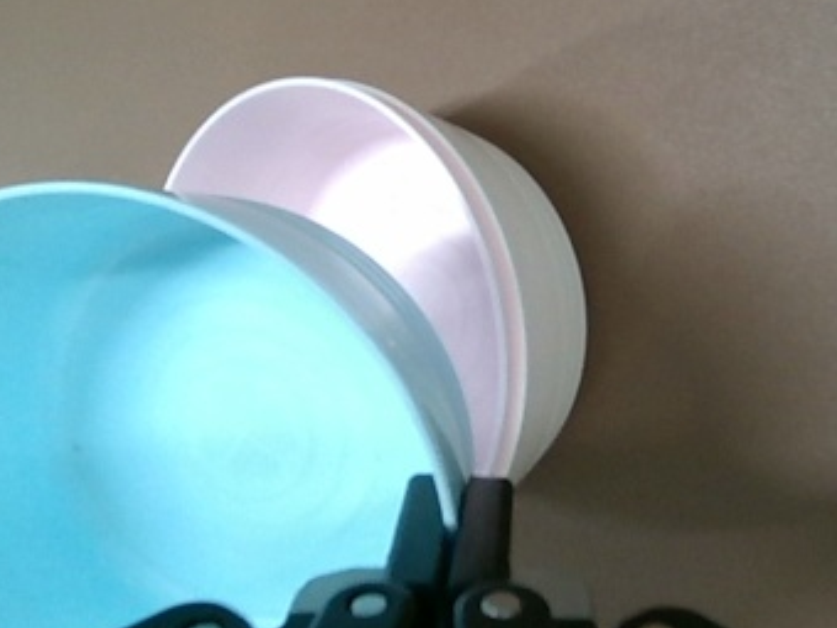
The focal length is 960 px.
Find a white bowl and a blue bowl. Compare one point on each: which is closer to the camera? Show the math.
White bowl: at (547, 309), depth ≈ 21.7 cm
Blue bowl: at (104, 434), depth ≈ 19.0 cm
Comparison: 19.0 < 21.7
Answer: blue bowl
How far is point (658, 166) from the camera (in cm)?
22.8
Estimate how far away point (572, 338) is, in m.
0.230
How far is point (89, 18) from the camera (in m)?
0.363
